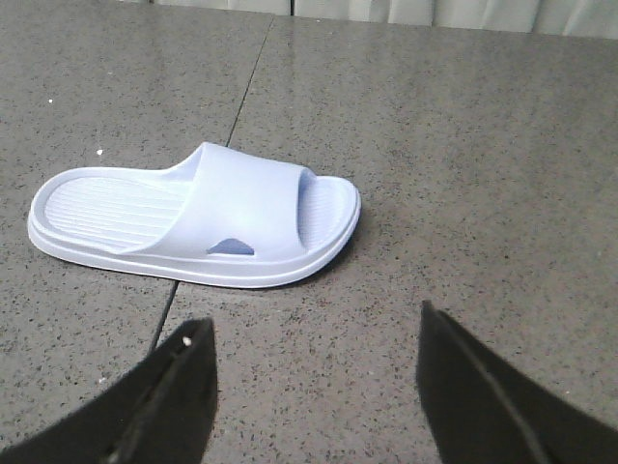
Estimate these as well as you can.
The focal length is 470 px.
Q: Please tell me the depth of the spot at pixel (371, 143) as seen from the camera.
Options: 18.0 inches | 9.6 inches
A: 18.0 inches
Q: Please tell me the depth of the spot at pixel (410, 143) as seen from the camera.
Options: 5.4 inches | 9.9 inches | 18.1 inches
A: 18.1 inches
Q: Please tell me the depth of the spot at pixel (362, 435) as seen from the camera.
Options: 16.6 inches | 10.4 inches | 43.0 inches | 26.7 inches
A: 10.4 inches
